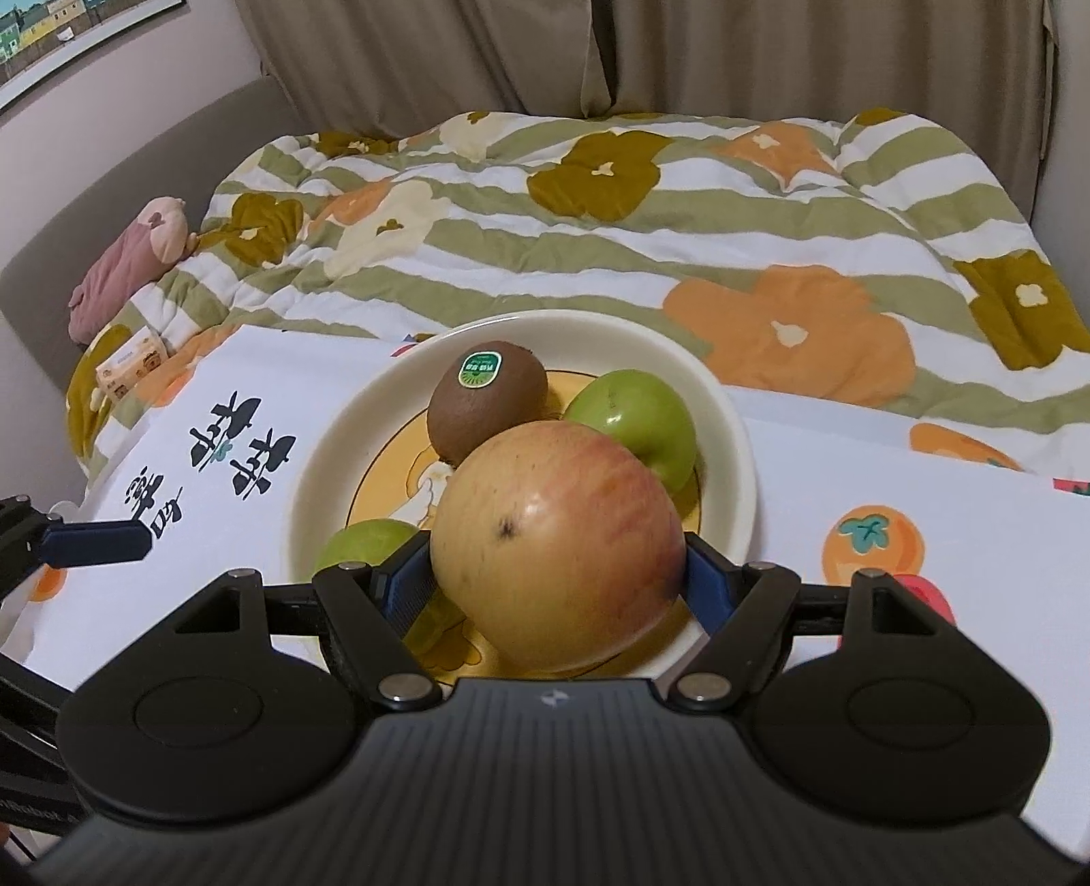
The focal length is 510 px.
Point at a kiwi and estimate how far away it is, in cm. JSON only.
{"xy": [494, 389], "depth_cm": 21.6}
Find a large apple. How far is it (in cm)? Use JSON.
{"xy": [558, 542], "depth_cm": 9.9}
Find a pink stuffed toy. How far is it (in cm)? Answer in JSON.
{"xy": [157, 241], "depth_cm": 79.8}
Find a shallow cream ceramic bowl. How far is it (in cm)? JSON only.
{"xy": [588, 343], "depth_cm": 24.8}
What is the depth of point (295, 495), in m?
0.21
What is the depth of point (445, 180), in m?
0.90
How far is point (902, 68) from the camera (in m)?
0.68
